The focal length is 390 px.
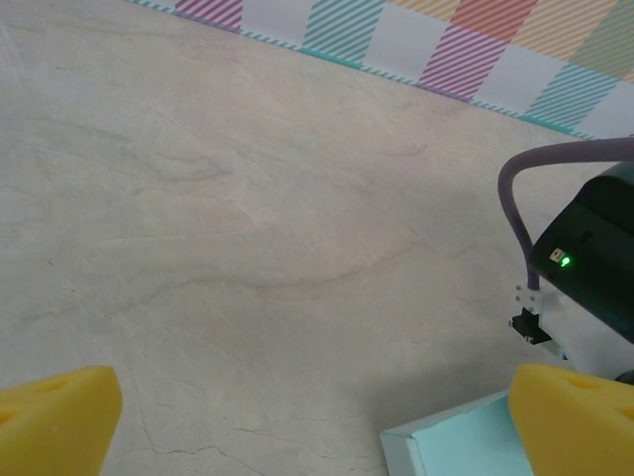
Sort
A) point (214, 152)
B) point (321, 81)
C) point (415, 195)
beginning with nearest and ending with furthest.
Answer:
point (214, 152) → point (415, 195) → point (321, 81)

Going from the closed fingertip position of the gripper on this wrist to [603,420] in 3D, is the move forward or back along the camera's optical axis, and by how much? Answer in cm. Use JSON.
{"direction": "back", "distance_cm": 2.7}

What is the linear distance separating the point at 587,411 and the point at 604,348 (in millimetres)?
215

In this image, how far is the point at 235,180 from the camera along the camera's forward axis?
368mm

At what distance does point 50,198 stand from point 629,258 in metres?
0.38

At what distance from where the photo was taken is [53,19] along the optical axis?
430mm

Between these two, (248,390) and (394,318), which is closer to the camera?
(248,390)

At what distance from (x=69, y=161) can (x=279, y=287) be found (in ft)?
0.70

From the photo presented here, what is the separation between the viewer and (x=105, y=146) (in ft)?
1.16

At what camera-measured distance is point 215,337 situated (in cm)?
28.3

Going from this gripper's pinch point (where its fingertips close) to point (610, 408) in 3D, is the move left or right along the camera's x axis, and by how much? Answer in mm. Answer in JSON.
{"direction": "right", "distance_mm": 52}

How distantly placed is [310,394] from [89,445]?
0.21 meters

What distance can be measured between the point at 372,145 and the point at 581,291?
0.990 ft

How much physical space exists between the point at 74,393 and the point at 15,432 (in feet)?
0.05

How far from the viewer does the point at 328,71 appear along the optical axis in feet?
1.66

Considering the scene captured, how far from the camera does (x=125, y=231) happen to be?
0.31m

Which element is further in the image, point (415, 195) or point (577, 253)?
point (415, 195)

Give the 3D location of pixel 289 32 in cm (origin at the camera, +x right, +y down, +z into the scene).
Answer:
(-2.9, -28.1, 52.5)

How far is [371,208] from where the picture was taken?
39.2cm

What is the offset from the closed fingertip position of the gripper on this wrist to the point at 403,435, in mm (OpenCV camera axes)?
(56, 86, 145)

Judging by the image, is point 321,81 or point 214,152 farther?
point 321,81

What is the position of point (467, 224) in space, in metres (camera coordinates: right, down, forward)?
(0.166, -0.016, 0.414)

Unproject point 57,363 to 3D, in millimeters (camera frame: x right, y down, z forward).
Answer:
(-164, 80, 248)

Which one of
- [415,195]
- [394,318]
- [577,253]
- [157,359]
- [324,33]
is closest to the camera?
[577,253]

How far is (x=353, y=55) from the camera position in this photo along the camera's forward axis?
1.781ft

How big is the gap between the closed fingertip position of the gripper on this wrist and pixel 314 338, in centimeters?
21.3

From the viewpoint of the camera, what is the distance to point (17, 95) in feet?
1.18
